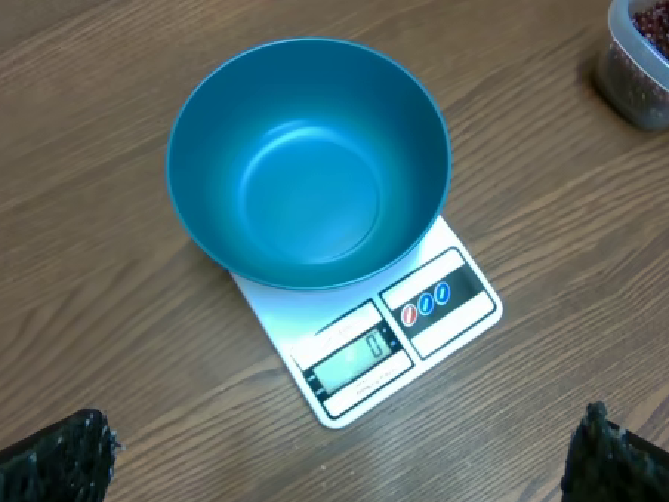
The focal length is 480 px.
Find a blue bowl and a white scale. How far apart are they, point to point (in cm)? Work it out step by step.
Blue bowl: pixel (310, 145), depth ≈ 35.4 cm
White scale: pixel (363, 335), depth ≈ 33.1 cm
Offset across the image ≈ 14.1 cm
Depth offset = 35.4 − 33.1 = 2.3 cm
Total distance = √(offset across the image² + depth offset²) = √(14.1² + 2.3²) = 14.3 cm
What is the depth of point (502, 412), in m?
0.334
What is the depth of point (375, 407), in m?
0.334
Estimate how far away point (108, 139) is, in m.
0.402
